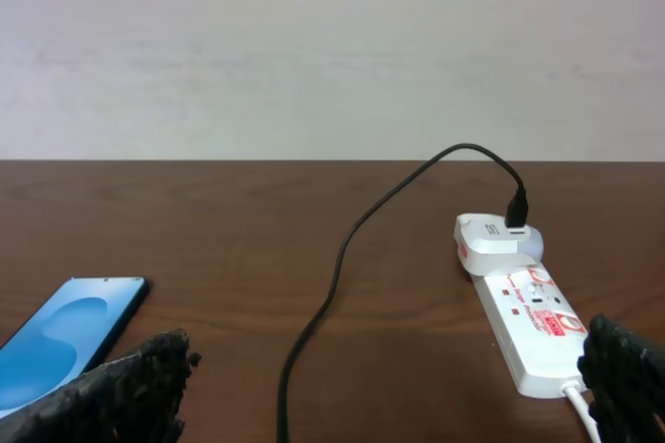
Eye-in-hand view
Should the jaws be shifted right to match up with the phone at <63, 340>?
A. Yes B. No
B. No
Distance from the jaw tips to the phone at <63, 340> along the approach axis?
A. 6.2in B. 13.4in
A. 6.2in
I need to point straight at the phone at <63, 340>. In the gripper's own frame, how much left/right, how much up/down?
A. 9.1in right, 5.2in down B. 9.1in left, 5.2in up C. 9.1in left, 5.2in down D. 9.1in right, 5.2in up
C. 9.1in left, 5.2in down
